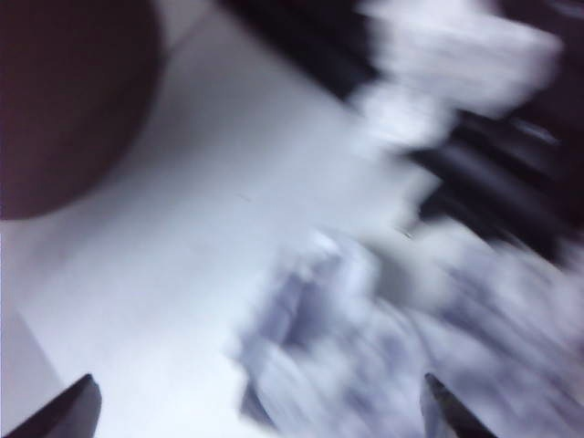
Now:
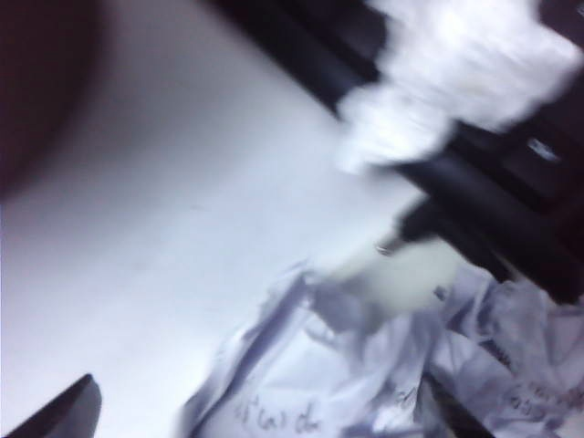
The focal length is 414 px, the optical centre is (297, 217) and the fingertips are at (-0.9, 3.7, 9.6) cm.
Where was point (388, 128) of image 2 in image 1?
[397, 119]
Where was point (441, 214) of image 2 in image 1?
[451, 196]
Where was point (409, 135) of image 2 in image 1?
[416, 125]
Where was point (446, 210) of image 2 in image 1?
[456, 192]
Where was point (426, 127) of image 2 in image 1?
[429, 116]
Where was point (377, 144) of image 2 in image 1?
[388, 134]
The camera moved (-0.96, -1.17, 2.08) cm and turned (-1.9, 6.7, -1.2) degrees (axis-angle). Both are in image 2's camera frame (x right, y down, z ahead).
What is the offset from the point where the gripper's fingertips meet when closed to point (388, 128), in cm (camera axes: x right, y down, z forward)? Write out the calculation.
Same point in image 1: (397, 119)
Lens distortion: small
Corrected for the turn = (397, 119) rotated by (1.9, -6.7, 1.2) degrees = (350, 108)
Disparity in x = 350 - 388 = -38 px
Pixels from centre = 350 - 297 = 53 px
Depth = (focal length * move right - pixels from centre * move ahead) / disparity = (414 * (-0.96) - 53 * 2.08) / (-38) = (-397.44 - 110.24) / (-38) = -507.68 / (-38) = 13.4 cm
Right of the camera = (x - centre x) * depth / focal length = (388 - 297) * 13.4 / 414 = 2.9 cm
Down from the camera = (y - centre y) * depth / focal length = (128 - 217) * 13.4 / 414 = -2.9 cm
From the fingertips = (right, down, depth) - fingertips = (2.9, -2.9, 13.4) - (-0.9, 3.7, 9.6) = (3.8, -6.6, 3.8) cm
Between the fingers? no
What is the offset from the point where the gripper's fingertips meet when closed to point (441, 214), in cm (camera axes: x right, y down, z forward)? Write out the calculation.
Same point in image 1: (451, 196)
Lens distortion: small
Corrected for the turn = (451, 196) rotated by (1.9, -6.7, 1.2) degrees = (399, 186)
Disparity in x = 399 - 441 = -42 px
Pixels from centre = 399 - 297 = 102 px
Depth = (focal length * move right - pixels from centre * move ahead) / disparity = (414 * (-0.96) - 102 * 2.08) / (-42) = (-397.44 - 212.16) / (-42) = -609.6 / (-42) = 14.5 cm
Right of the camera = (x - centre x) * depth / focal length = (441 - 297) * 14.5 / 414 = 5.0 cm
Down from the camera = (y - centre y) * depth / focal length = (214 - 217) * 14.5 / 414 = -0.1 cm
From the fingertips = (right, down, depth) - fingertips = (5.0, -0.1, 14.5) - (-0.9, 3.7, 9.6) = (5.9, -3.8, 4.9) cm
Between the fingers? no
